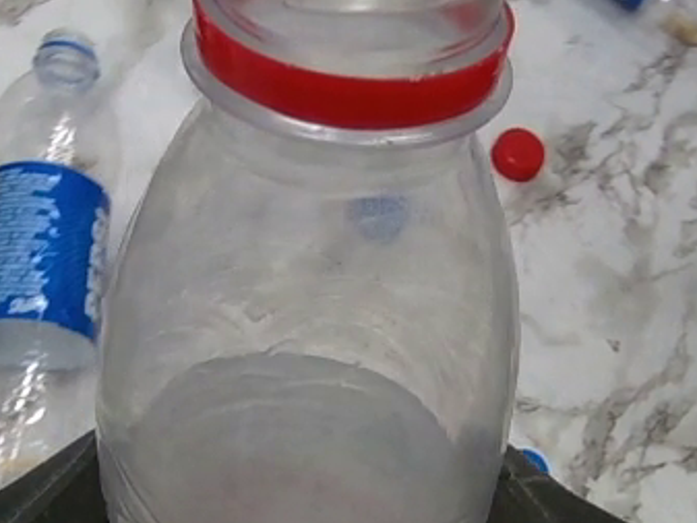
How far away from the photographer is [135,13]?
1.597ft

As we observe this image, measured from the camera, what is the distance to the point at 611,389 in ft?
1.45

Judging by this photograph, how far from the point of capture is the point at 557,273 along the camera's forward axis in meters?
0.47

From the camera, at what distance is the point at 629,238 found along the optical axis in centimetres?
49.2

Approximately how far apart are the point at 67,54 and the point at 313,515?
37.1cm

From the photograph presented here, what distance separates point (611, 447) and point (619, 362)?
0.05 m

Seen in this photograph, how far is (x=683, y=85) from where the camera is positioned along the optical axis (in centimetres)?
56.5

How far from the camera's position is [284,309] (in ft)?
0.29

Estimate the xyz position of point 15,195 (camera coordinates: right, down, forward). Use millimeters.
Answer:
(-144, -28, 350)

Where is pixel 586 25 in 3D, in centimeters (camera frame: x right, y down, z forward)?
(16.1, -15.8, 57.0)

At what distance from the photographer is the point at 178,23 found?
49.0cm

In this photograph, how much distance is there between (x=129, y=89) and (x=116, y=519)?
37.5 centimetres

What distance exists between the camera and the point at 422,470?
94 mm

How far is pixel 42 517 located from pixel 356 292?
5.1cm

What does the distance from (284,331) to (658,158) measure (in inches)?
19.33

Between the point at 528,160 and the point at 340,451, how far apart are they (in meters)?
0.42

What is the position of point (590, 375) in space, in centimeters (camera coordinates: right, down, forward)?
(13.2, 6.3, 44.2)

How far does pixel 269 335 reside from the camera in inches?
3.48
